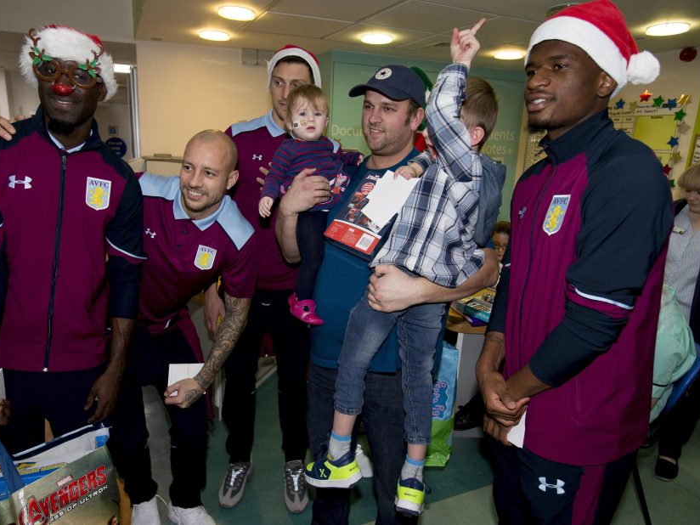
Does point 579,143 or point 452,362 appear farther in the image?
point 452,362

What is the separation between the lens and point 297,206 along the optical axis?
1829 mm

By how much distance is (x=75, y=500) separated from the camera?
4.02 feet

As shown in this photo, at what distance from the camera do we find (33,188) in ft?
5.12

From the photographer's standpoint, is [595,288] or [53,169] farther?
[53,169]

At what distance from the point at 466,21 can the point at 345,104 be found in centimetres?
219

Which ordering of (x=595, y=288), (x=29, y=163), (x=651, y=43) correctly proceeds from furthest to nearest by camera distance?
(x=651, y=43), (x=29, y=163), (x=595, y=288)

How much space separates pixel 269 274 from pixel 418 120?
43.0 inches

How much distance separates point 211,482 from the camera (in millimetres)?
2630

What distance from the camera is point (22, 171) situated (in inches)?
60.9

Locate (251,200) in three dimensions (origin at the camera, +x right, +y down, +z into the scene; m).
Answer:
(-0.52, -0.32, 2.40)

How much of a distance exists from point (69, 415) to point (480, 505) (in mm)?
2191

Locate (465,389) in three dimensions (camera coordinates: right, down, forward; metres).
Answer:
(0.79, 0.87, 3.23)

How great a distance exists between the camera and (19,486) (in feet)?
3.93

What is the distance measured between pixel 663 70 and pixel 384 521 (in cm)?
582

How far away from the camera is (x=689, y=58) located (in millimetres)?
5083

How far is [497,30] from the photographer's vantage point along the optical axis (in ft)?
14.8

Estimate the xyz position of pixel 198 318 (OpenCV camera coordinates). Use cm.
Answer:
(-111, 41, 336)

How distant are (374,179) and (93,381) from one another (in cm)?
135

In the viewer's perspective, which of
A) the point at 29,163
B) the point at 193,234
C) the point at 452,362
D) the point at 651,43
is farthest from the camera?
the point at 651,43

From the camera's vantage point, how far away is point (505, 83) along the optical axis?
687 centimetres

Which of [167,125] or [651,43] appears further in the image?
[167,125]

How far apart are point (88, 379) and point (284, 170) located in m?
1.15
